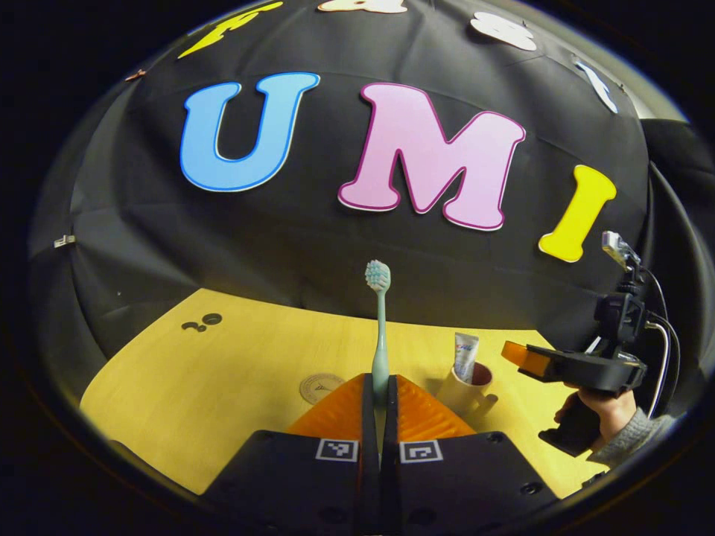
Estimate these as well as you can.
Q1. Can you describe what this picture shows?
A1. A gripper with orange fingers holds a toothbrush upright over a yellowish table, with a second hand-held gripper on the right and large colourful letters on a black cloth behind.

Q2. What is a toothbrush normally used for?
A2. It is used for cleaning the teeth.

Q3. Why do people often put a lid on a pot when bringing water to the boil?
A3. The lid keeps heat in, so the water boils sooner.

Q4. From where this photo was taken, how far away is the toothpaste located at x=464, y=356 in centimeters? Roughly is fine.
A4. 33 cm.

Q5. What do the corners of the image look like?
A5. The corners are black, because the fisheye view is roughly circular.

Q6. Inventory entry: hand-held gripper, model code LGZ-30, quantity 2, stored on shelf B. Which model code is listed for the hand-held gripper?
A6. The model code listed is LGZ-30.

